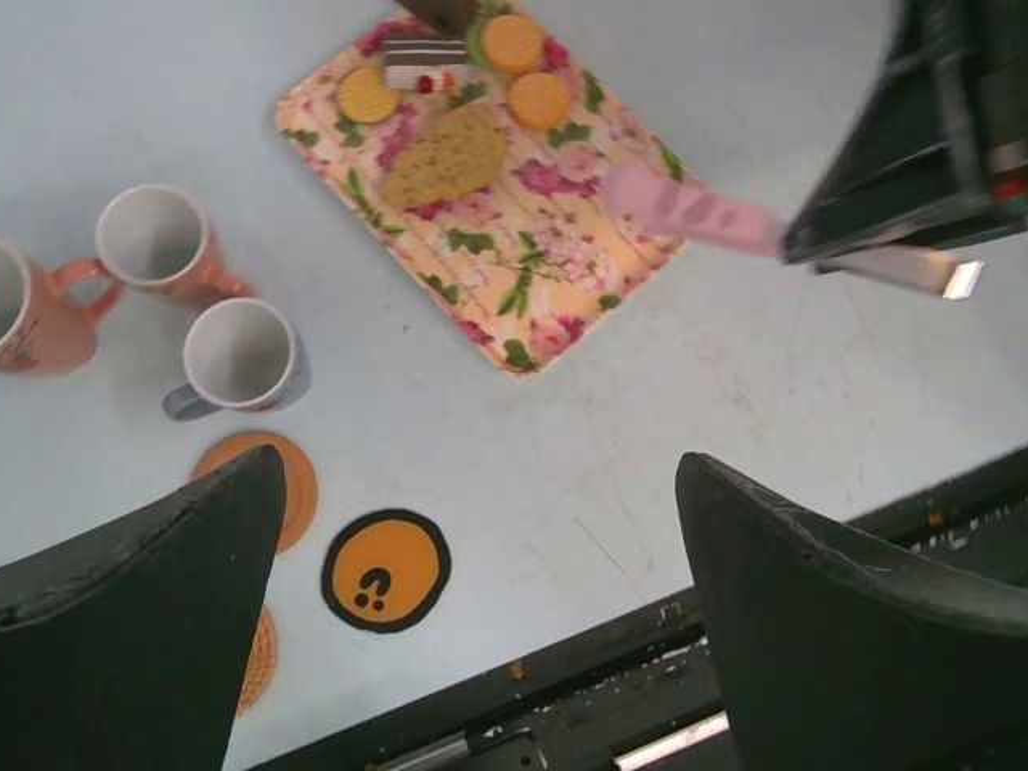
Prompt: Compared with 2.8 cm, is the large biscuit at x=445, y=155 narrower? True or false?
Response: False.

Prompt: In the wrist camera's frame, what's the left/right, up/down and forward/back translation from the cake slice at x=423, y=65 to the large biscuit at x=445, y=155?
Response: 1.8 cm to the right, 7.2 cm down and 0.9 cm back.

